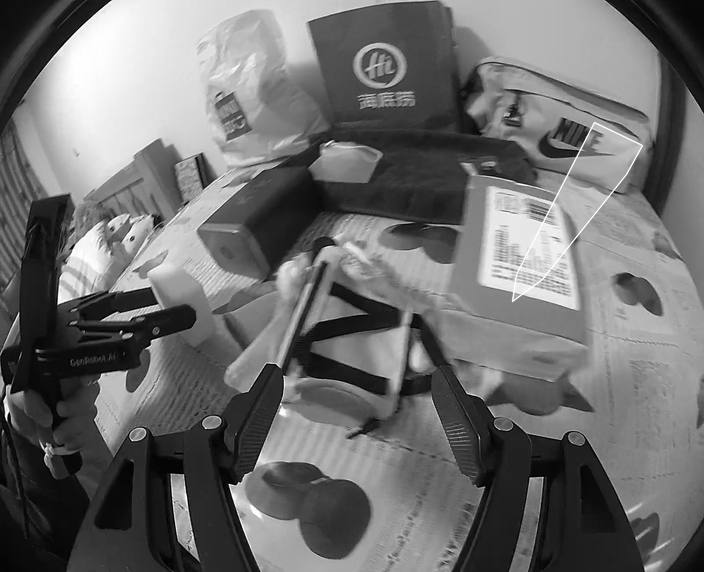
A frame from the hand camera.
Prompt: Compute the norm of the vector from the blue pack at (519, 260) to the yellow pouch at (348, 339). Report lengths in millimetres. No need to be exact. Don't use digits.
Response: one hundred seventeen millimetres

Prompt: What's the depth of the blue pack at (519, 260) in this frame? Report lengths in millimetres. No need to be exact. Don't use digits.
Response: one hundred forty-four millimetres

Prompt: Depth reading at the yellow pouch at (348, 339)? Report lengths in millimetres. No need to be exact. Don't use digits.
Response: one hundred sixty millimetres

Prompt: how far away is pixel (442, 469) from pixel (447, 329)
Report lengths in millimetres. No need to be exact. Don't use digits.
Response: eighty-four millimetres

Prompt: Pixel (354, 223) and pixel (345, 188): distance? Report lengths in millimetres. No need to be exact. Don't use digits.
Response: forty-one millimetres

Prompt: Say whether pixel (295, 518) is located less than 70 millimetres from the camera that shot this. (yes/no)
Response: no

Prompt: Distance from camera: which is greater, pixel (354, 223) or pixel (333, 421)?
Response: pixel (354, 223)

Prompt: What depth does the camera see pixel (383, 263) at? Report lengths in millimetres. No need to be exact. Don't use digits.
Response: two hundred forty-six millimetres

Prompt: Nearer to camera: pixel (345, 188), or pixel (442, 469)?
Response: pixel (442, 469)

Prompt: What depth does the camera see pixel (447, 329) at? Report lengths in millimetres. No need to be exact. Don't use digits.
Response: one hundred forty-nine millimetres

